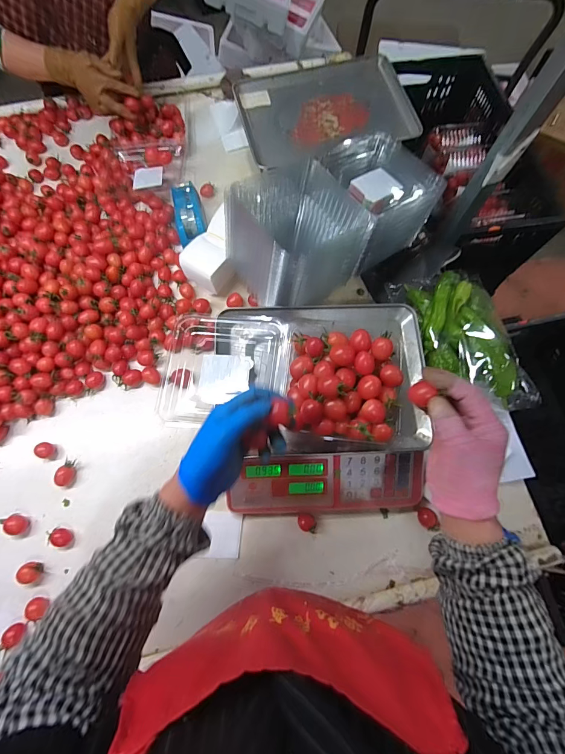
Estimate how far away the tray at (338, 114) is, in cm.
70.1
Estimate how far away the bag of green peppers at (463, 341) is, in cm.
60.5
